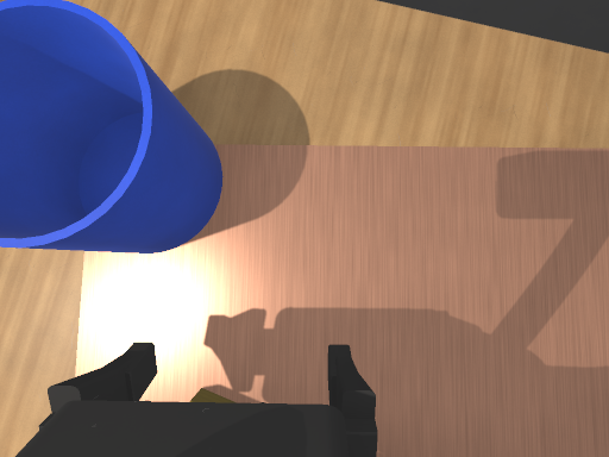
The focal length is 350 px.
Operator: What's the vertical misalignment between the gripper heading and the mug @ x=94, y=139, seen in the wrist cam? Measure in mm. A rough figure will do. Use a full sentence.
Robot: Seen from the wrist camera, the mug @ x=94, y=139 sits off the gripper axis vertically, at 94 millimeters up.
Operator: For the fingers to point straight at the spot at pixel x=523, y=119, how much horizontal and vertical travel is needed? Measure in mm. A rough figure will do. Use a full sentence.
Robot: Relative to where the gripper currently aims, the spot at pixel x=523, y=119 lies 154 millimeters to the right and 105 millimeters up.
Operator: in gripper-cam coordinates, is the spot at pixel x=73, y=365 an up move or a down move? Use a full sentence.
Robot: In this camera frame, the fingers aim at the spot at pixel x=73, y=365 once they move down.
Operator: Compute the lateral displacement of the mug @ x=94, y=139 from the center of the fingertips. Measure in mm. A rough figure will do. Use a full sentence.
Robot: Laterally, the mug @ x=94, y=139 lies away from the gripper tips by 95 millimeters to the left.
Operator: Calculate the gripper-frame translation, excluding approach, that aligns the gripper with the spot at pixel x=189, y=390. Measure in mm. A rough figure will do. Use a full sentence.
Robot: To center the spot at pixel x=189, y=390 on the tool axis, the gripper moves 36 millimeters to the left and 40 millimeters down.
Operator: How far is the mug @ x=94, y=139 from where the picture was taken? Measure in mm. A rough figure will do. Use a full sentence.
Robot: The mug @ x=94, y=139 sits 204 millimeters from the camera.
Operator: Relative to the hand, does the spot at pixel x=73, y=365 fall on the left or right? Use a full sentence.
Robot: In this image, the spot at pixel x=73, y=365 sits on the gripper's left.
